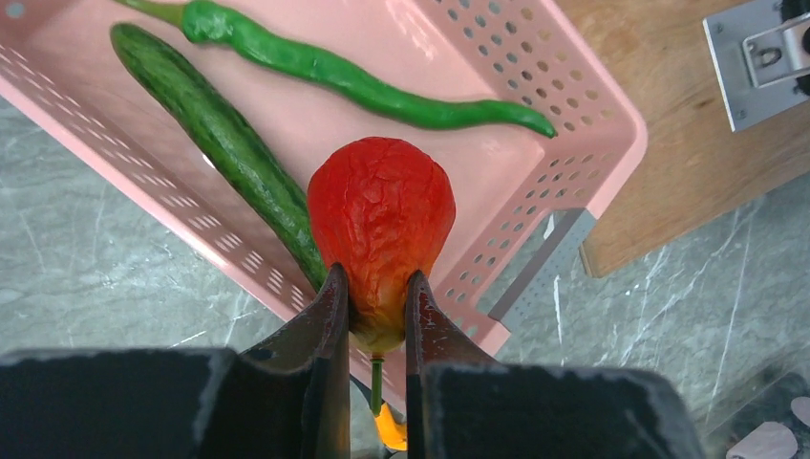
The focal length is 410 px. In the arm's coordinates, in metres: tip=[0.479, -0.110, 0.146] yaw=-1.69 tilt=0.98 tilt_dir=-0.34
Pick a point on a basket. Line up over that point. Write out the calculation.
Basket: pixel (459, 50)
Spot straight below the gripper: (387, 280)
Offset right in the picture ≈ 0.079 m
Offset up in the picture ≈ 0.149 m
Picture right, in the arm's axes = (cos(yaw), sin(yaw)) = (cos(-1.69), sin(-1.69)) = (-0.119, -0.993)
Picture up, in the arm's axes = (-sin(yaw), cos(yaw)) = (0.993, -0.119)
Move = offset right · picture right + offset up · picture up = 0.079 · (-0.119, -0.993) + 0.149 · (0.993, -0.119) = (0.139, -0.096) m
Goal = tip + move = (0.479, -0.110) + (0.139, -0.096) = (0.618, -0.206) m
Distance to move = √(0.139² + (-0.096)²) = 0.169 m
Lined up already (within 0.02 m)? 0.169 ≥ 0.02, so no
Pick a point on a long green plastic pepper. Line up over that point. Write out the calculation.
Long green plastic pepper: pixel (212, 23)
Spot straight below the gripper: (387, 280)
Offset right in the picture ≈ -0.076 m
Offset up in the picture ≈ 0.135 m
Picture right, in the arm's axes = (cos(yaw), sin(yaw)) = (cos(-1.69), sin(-1.69)) = (-0.119, -0.993)
Picture up, in the arm's axes = (-sin(yaw), cos(yaw)) = (0.993, -0.119)
Move = offset right · picture right + offset up · picture up = -0.076 · (-0.119, -0.993) + 0.135 · (0.993, -0.119) = (0.143, 0.059) m
Goal = tip + move = (0.479, -0.110) + (0.143, 0.059) = (0.622, -0.051) m
Distance to move = √(0.143² + 0.059²) = 0.155 m
Lined up already (within 0.02 m)? 0.155 ≥ 0.02, so no
